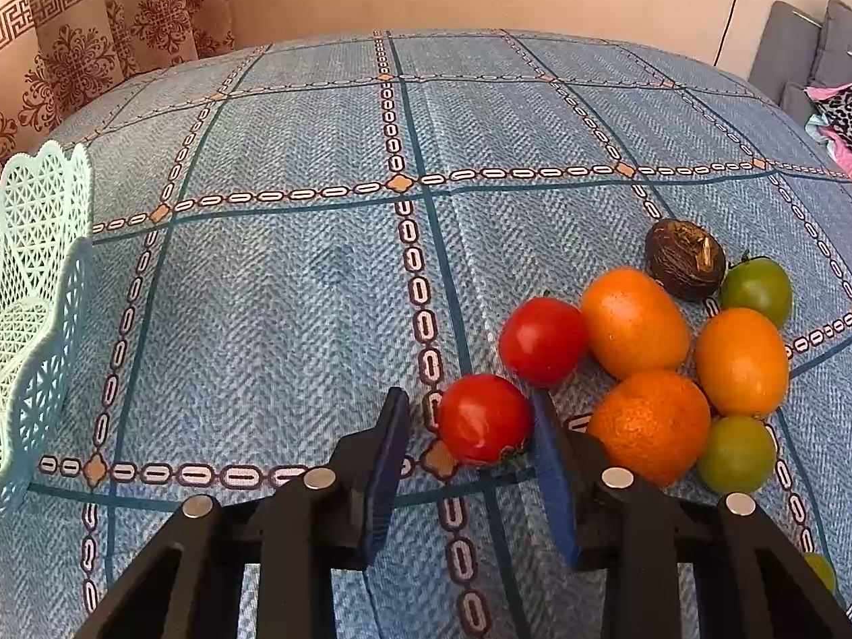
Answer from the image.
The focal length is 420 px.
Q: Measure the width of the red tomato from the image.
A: 1.0 inches
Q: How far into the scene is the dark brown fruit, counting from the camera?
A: 6.1 inches
